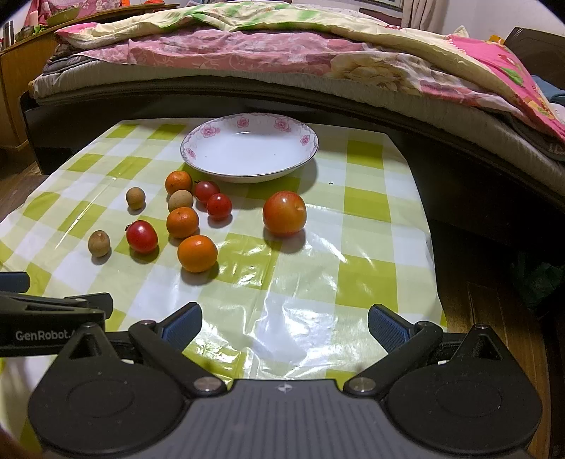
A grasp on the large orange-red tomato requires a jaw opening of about 4 cm.
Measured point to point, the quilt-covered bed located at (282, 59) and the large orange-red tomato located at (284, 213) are 26 cm apart.
